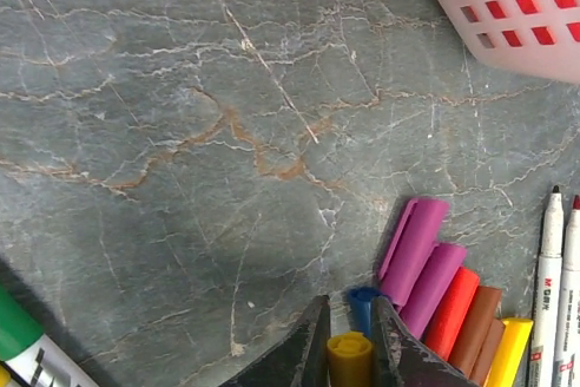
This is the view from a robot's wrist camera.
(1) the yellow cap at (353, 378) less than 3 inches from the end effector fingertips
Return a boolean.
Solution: True
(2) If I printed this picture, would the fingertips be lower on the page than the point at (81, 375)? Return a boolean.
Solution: False
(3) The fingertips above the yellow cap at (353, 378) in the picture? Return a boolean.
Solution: True
